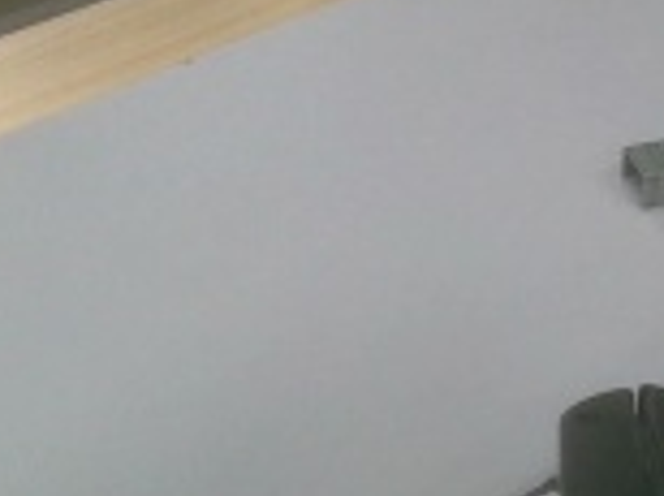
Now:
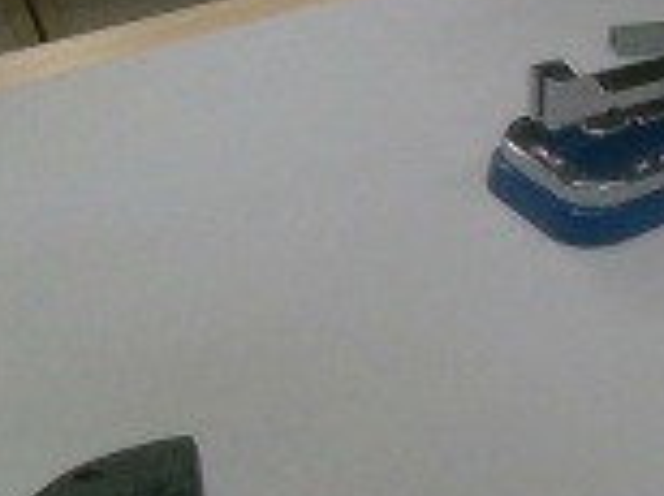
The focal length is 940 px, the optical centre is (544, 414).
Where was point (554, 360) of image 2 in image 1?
out of view
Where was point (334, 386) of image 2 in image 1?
out of view
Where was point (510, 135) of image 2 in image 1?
out of view
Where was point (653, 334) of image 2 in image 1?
out of view
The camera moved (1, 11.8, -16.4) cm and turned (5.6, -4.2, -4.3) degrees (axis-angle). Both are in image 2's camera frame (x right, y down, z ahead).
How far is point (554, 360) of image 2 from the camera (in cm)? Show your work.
Same point in image 1: out of view, so can't triangulate
Depth by eye ~ 23.0 cm
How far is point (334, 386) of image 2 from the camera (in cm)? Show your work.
Same point in image 1: out of view, so can't triangulate
Depth by eye ~ 22.4 cm
